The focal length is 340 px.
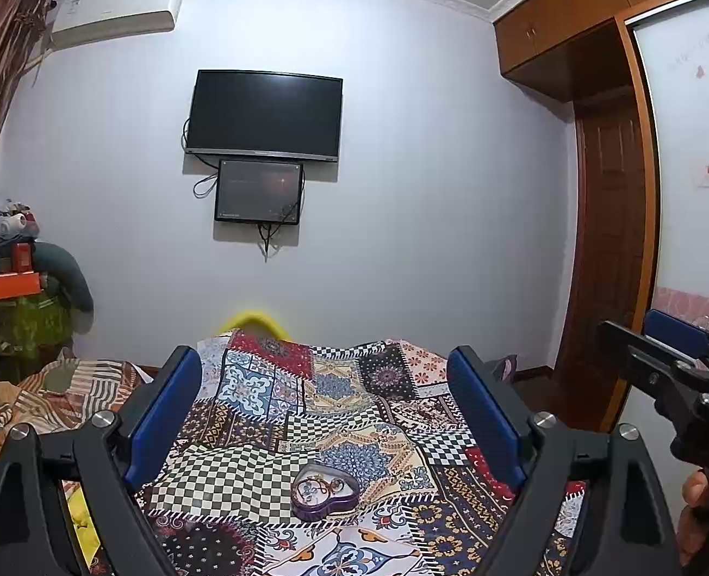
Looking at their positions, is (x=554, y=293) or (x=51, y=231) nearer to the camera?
(x=51, y=231)

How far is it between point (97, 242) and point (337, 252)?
1.245 m

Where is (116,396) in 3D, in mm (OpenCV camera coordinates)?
(-729, 362, 812)

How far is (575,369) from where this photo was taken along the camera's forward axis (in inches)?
74.51

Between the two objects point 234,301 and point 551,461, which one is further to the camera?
point 234,301

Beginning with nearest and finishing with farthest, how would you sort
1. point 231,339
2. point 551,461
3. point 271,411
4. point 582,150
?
point 551,461 < point 271,411 < point 231,339 < point 582,150

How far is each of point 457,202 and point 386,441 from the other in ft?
4.885

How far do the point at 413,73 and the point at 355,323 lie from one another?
140.5cm

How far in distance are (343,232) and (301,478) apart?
130.6cm

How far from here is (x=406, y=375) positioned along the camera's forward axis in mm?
941

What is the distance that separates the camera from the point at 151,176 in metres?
1.326

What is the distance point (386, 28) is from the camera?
1.460 meters

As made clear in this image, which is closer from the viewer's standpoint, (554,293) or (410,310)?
(410,310)

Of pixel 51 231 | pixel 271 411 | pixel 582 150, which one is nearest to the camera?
pixel 271 411

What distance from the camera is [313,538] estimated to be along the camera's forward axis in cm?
34.9

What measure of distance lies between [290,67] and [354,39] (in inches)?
15.74

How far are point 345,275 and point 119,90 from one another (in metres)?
1.567

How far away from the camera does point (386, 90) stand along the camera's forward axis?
153.5 cm

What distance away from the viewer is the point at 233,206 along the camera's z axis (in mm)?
1400

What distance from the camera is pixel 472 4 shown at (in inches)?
58.77

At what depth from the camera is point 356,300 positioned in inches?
67.16

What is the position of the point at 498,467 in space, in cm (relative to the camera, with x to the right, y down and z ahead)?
(5.1, 6.3, 9.7)

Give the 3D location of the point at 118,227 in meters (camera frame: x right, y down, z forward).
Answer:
(-1.151, -0.279, 1.324)
